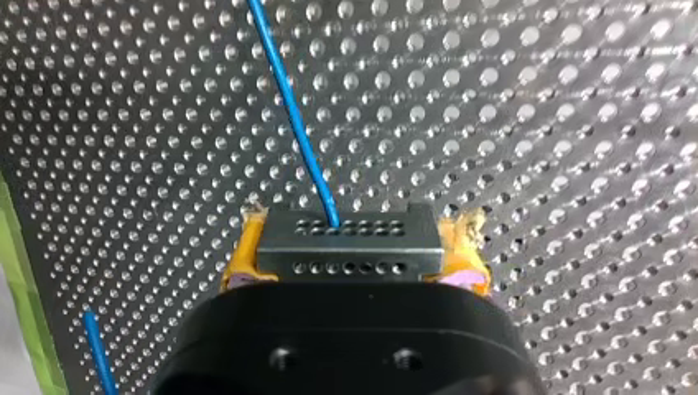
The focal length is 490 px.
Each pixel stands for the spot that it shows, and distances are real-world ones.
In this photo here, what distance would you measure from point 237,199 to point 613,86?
0.247 m

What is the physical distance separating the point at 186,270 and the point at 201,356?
0.350 metres

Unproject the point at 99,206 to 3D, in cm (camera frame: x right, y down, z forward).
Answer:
(-20.6, 0.3, 41.1)

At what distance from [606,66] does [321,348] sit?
0.240 meters

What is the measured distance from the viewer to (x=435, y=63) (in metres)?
0.278

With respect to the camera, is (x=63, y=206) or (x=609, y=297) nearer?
(x=609, y=297)

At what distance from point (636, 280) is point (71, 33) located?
1.335 feet

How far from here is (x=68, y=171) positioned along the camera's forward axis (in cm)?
40.9

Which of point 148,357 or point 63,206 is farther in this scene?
point 148,357

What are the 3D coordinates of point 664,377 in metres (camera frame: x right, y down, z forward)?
(0.192, 0.106, 0.298)

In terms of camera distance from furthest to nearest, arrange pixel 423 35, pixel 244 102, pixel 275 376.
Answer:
pixel 244 102, pixel 423 35, pixel 275 376

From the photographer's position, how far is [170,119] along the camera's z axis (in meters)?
0.355

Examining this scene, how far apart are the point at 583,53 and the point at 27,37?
38.8cm

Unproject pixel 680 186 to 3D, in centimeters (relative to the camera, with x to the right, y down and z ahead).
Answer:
(17.4, -0.9, 25.8)

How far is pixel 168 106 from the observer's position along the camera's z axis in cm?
35.1

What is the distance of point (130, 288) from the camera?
436 mm

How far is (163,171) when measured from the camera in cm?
37.4

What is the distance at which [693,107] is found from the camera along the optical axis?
9.56 inches

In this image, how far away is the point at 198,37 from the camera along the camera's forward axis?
12.71 inches

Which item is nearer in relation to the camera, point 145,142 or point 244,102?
point 244,102

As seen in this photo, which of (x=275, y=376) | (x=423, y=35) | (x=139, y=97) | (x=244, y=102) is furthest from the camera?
(x=139, y=97)

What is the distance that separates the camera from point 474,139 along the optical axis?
286 millimetres

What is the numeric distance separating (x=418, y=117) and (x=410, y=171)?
0.034 meters
